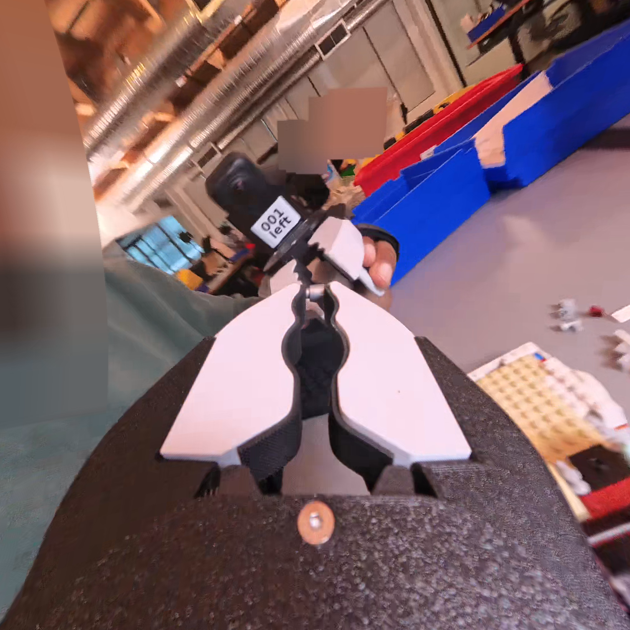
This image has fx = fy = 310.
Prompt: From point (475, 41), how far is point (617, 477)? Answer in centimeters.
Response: 410.2

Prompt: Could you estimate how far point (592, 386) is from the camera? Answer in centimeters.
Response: 17.6

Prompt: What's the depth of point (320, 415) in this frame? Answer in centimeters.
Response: 35.0

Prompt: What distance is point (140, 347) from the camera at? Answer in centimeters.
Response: 30.5

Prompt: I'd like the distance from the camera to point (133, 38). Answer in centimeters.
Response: 349.6

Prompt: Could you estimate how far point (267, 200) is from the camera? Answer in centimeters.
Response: 26.4

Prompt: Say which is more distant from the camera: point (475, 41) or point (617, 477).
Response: point (475, 41)

